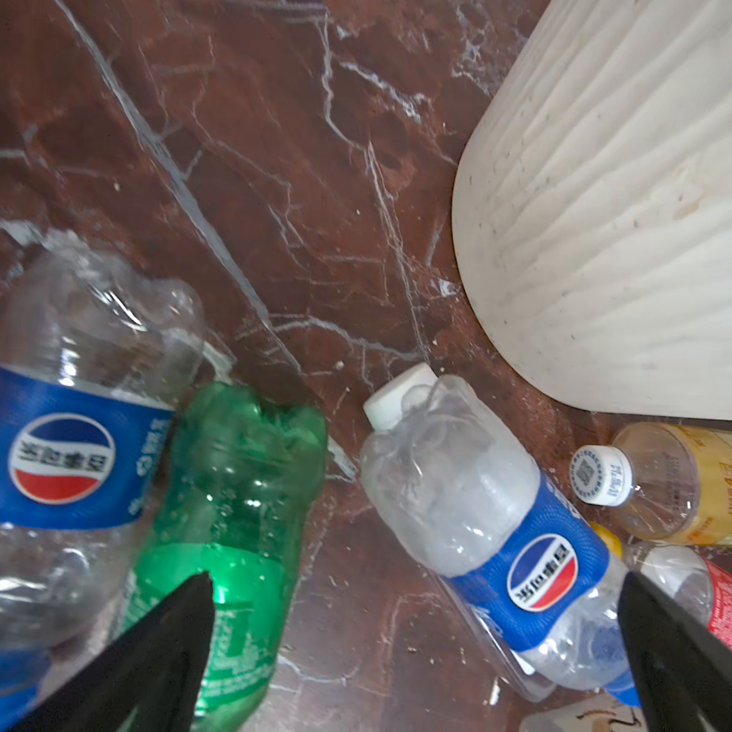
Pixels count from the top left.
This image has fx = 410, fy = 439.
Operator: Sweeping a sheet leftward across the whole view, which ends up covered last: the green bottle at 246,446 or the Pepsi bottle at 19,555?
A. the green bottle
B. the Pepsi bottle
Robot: B
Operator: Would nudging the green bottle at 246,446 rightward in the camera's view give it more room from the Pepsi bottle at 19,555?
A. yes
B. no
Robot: A
